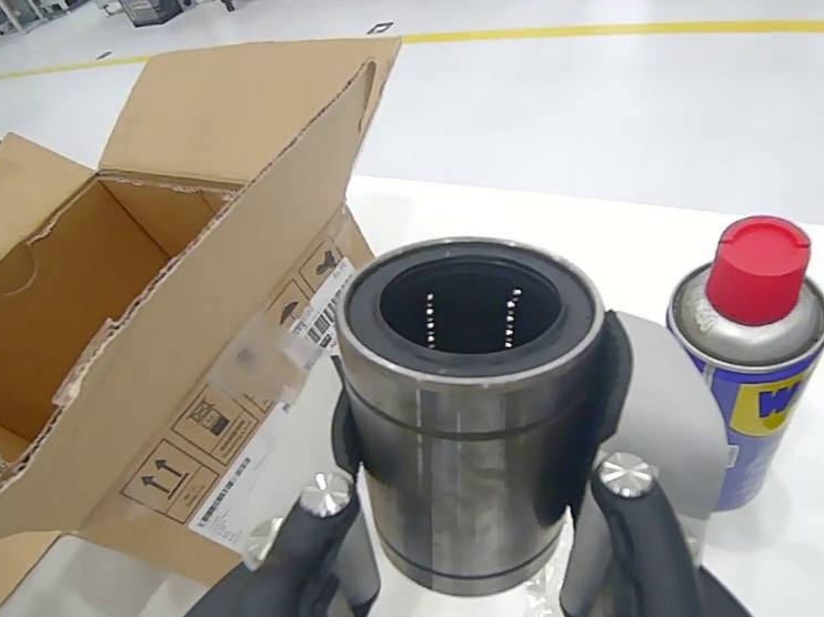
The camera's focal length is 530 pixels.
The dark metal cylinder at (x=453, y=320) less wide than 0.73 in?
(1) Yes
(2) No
(2) No
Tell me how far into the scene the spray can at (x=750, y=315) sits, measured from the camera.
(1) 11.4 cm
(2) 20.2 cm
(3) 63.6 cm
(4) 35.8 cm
(2) 20.2 cm
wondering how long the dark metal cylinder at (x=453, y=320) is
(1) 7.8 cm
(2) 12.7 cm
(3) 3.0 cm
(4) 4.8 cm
(1) 7.8 cm
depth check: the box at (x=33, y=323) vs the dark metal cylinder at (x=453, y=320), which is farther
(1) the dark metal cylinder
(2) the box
(2) the box
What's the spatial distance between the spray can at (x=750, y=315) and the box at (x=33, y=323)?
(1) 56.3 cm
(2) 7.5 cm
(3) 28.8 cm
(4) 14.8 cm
(1) 56.3 cm
